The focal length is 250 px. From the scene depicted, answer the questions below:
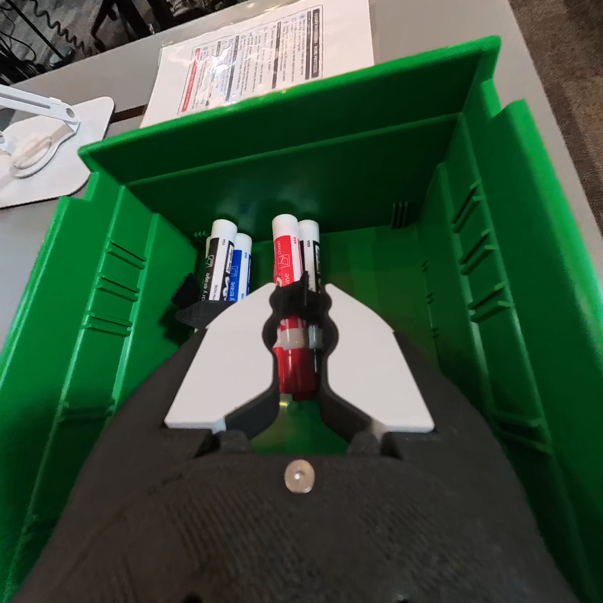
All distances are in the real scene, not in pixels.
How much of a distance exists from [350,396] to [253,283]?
0.504 feet

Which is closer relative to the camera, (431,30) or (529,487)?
(529,487)

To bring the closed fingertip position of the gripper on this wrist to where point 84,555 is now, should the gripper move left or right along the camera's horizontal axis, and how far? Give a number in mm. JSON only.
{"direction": "left", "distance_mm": 34}

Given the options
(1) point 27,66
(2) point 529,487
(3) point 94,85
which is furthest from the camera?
(1) point 27,66

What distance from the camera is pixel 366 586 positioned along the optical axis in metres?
0.038

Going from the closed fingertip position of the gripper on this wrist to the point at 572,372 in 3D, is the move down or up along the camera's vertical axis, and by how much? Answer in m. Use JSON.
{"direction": "down", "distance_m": 0.027}

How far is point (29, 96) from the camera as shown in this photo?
0.285 m

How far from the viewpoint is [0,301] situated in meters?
0.282

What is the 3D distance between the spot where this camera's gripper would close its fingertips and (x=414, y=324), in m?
0.082

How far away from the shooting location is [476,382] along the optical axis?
0.372ft

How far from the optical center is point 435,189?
0.151 metres

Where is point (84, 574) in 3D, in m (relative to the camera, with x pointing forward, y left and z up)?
(0.038, 0.033, -0.042)

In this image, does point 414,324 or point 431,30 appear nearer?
point 414,324

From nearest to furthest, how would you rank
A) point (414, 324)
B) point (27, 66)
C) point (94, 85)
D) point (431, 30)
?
point (414, 324), point (431, 30), point (94, 85), point (27, 66)

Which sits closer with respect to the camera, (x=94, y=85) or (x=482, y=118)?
(x=482, y=118)

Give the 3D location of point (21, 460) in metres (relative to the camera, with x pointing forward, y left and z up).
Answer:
(0.110, 0.122, -0.069)

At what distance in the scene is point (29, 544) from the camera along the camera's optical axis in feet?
0.360

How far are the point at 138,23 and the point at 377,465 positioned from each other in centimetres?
235.2

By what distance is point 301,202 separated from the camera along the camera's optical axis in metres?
0.175

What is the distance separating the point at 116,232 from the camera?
0.158 metres

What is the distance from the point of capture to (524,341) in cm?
8.6

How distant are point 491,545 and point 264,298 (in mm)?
96

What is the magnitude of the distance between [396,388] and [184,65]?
469 millimetres

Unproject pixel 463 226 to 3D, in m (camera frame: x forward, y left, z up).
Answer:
(0.123, -0.079, 0.037)

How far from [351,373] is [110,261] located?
15.9cm

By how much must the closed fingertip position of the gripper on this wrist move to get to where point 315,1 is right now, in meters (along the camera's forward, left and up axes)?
(0.163, -0.018, 0.360)
